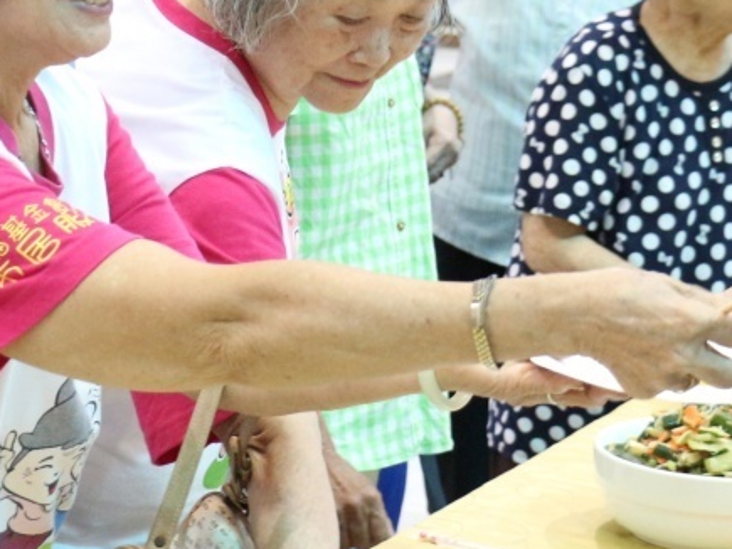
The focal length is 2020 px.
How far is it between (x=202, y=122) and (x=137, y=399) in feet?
0.93

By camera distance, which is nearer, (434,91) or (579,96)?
(579,96)

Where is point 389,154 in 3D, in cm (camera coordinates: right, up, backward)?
(3, 16, -261)

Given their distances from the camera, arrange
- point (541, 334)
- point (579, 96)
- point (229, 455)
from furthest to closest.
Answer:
point (579, 96) > point (229, 455) > point (541, 334)

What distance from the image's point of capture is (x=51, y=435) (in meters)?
1.66

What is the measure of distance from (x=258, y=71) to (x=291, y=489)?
1.44ft

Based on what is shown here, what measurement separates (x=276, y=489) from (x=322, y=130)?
2.57 feet

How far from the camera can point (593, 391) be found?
2004 millimetres

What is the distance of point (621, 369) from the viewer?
1.45m

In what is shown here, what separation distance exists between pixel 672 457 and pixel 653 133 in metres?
0.81

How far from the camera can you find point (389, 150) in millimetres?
2606

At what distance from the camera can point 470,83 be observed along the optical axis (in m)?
3.73

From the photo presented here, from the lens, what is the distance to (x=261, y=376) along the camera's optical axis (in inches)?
57.8

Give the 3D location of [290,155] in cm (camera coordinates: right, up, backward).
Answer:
(-9, 15, -247)

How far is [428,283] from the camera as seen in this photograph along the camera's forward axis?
4.79 feet

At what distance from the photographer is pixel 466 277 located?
3.57 m

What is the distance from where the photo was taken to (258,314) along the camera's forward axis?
1451mm

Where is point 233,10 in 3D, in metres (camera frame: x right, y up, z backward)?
(-0.13, 0.26, -1.95)

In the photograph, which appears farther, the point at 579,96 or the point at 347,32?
the point at 579,96

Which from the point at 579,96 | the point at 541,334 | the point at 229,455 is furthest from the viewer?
the point at 579,96

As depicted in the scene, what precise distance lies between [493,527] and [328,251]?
425 millimetres

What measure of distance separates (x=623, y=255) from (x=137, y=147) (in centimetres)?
121
